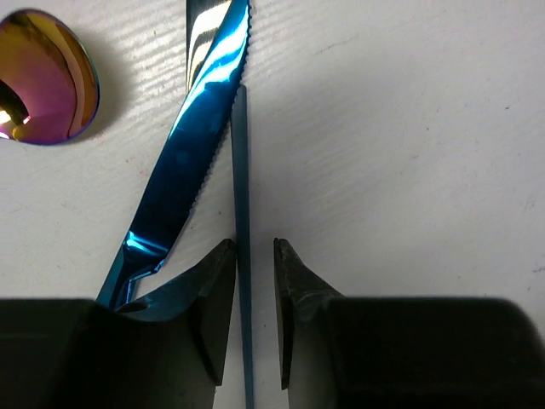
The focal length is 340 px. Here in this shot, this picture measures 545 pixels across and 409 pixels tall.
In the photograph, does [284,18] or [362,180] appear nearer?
[284,18]

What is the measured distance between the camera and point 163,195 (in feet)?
0.45

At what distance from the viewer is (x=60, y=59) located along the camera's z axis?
0.334 feet

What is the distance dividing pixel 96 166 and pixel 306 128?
0.285ft

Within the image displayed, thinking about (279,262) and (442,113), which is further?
(442,113)

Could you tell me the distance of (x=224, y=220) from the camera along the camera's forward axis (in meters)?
0.15

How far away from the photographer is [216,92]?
127mm

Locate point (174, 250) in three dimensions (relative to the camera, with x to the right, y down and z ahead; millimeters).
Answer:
(-40, 19, 148)

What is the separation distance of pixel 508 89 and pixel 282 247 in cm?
11.9

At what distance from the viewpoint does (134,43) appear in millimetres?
122

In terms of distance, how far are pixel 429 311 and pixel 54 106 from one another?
0.12 m

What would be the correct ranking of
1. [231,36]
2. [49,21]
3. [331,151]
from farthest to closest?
[331,151]
[231,36]
[49,21]

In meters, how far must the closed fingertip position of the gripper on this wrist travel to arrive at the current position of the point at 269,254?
0.009

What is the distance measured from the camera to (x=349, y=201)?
150 millimetres

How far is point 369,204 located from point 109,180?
0.368 ft

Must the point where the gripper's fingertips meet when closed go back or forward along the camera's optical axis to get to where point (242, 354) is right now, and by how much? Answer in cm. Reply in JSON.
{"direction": "forward", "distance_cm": 2.0}

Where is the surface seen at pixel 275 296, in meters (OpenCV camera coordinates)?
(0.004, 0.042, 0.159)

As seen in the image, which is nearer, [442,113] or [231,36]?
[231,36]

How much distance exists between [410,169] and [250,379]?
0.13 m

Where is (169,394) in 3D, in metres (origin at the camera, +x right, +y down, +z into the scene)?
(-0.020, 0.038, 0.068)

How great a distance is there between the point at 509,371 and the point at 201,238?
0.420 ft

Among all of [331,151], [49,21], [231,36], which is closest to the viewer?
[49,21]

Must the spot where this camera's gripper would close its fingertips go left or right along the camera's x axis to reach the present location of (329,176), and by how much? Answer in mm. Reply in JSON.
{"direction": "right", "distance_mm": 33}

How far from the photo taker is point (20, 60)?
10.2 cm

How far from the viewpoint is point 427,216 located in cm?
15.6

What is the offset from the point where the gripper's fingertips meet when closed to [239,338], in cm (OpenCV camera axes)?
(-0.8, 4.8, 1.7)

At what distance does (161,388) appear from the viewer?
6.3cm
